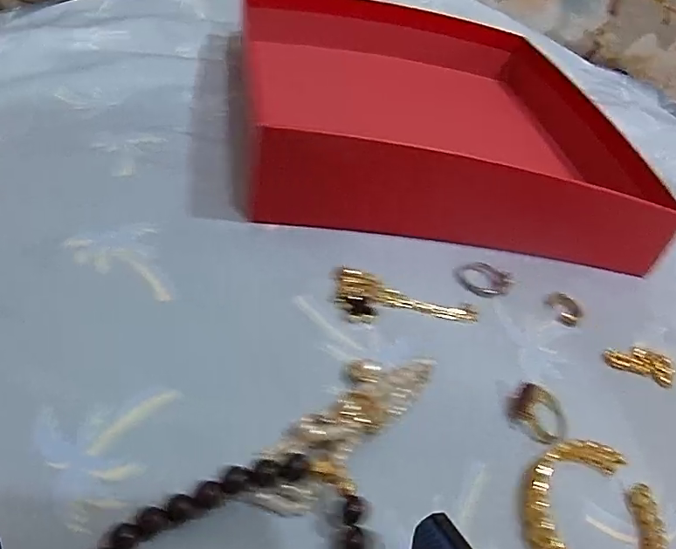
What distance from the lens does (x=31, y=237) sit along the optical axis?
19.5 centimetres

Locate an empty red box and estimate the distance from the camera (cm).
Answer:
[431, 153], 21.7 cm

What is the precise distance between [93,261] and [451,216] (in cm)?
15.5

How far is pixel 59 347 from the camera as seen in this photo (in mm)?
156

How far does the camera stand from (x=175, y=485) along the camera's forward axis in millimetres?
130

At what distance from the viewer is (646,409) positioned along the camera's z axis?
7.95 inches

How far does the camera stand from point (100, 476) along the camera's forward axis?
12.6 cm

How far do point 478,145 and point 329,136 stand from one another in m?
0.17

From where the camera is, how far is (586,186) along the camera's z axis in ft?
0.78

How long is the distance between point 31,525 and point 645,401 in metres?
0.24

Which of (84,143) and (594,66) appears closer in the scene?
(84,143)

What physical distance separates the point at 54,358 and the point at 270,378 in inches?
2.77

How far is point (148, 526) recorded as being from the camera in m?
0.11

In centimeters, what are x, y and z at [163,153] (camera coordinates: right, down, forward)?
(-8.8, -6.6, 26.6)

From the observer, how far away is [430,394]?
17.8 centimetres

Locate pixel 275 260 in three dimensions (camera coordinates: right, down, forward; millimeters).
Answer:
(-25, -6, 214)

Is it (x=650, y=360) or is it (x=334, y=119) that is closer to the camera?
(x=650, y=360)

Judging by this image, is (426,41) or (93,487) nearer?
(93,487)

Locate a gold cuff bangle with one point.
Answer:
(592, 528)
